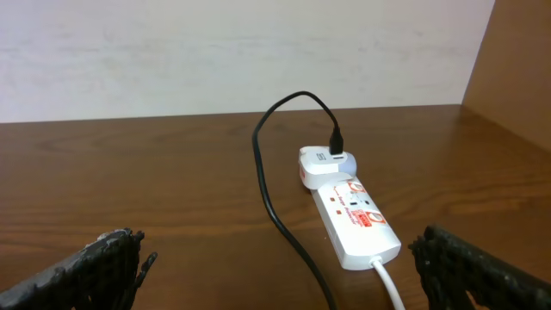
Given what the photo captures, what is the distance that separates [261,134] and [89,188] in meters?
0.28

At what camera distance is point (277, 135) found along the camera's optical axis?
520 mm

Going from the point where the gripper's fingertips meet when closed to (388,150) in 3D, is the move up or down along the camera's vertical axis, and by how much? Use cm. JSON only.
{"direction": "up", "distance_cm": 4.1}

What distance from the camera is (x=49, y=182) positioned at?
1.295 feet

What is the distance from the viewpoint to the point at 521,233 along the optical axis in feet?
1.03

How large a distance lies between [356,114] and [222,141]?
0.987 ft

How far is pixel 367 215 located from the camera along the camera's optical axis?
0.30 meters

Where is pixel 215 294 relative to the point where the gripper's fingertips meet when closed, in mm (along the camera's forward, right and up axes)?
(156, -52, -92)

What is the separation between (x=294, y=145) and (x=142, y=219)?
0.26 metres

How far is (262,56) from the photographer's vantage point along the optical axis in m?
0.55

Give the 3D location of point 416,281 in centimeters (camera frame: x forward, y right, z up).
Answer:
(26.1, 13.5, -12.0)

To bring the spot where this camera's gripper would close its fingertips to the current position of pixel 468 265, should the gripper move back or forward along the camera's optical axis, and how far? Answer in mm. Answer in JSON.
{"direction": "back", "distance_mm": 25}

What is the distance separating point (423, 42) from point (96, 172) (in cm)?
66.0

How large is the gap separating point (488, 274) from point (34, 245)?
1.284 ft

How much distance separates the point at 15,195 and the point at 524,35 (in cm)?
86.2

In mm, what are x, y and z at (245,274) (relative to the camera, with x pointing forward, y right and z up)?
(269, -26, -116)

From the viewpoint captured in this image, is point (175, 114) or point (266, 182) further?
point (175, 114)

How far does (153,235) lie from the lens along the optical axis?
1.019 ft

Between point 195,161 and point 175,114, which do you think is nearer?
point 195,161

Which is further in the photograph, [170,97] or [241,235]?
[170,97]

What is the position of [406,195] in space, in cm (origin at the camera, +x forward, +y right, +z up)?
(37.2, 17.9, -5.6)

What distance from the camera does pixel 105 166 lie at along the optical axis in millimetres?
430

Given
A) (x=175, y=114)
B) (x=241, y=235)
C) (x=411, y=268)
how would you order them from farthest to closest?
(x=175, y=114) > (x=241, y=235) > (x=411, y=268)

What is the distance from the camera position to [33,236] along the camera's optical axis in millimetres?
309

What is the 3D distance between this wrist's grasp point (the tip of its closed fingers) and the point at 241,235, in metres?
0.23

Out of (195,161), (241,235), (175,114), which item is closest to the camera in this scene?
(241,235)

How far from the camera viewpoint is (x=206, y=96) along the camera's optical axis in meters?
0.58
